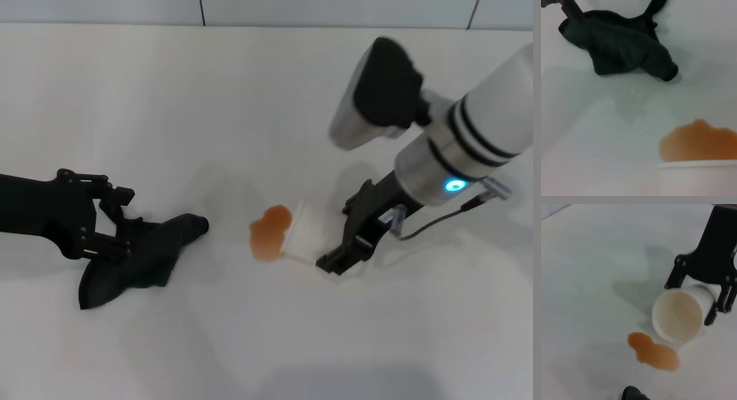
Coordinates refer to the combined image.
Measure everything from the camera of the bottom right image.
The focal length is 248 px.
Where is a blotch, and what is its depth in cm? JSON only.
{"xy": [654, 352], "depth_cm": 33.2}
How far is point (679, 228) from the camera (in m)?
0.64
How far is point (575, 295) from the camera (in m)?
0.40
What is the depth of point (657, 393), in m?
0.29
